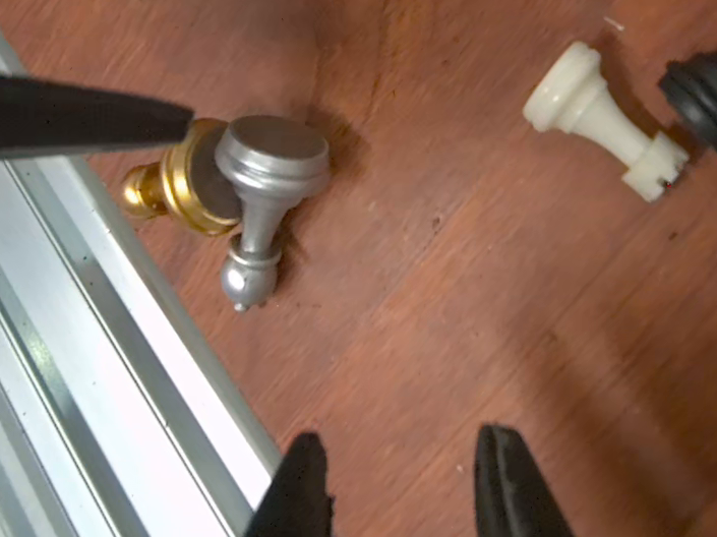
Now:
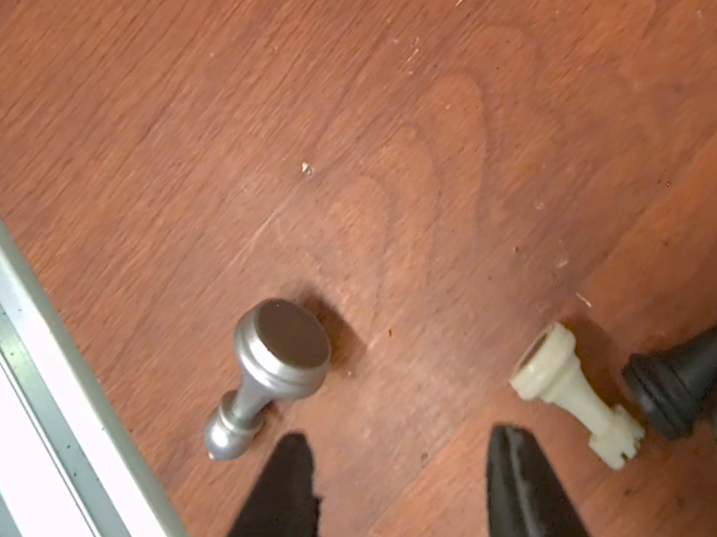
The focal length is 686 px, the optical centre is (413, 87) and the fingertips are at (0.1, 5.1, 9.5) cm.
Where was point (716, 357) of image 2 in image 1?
out of view
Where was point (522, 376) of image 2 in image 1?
[535, 98]
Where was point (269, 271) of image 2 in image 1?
[264, 48]
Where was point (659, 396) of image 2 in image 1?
[707, 100]
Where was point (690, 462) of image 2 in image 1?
out of view
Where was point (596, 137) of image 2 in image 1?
out of view
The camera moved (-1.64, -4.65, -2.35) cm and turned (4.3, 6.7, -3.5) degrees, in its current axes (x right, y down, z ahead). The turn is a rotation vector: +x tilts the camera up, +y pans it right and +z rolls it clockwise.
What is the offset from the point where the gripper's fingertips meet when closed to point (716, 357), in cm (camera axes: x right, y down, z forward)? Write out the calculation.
Same point in image 1: out of view, so can't triangulate
Depth ≈ 14.2 cm
Right of the camera ≈ 6.3 cm
Down from the camera ≈ 5.2 cm
From the fingertips = (right, down, depth) − fingertips = (6.3, 5.2, 14.2) − (0.1, 5.1, 9.5) = (6.2, 0.1, 4.7) cm
Would the fingertips close on that exact spot? no
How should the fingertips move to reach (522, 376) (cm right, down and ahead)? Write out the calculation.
Same point in image 1: (535, 98)
Lens distortion: small, but non-square pixels can throw off triangulation
Depth ≈ 14.9 cm
Right of the camera ≈ 2.4 cm
Down from the camera ≈ 5.9 cm
From the fingertips = (right, down, depth) − fingertips = (2.4, 5.9, 14.9) − (0.1, 5.1, 9.5) = (2.3, 0.8, 5.4) cm
Would the fingertips close on that exact spot? no
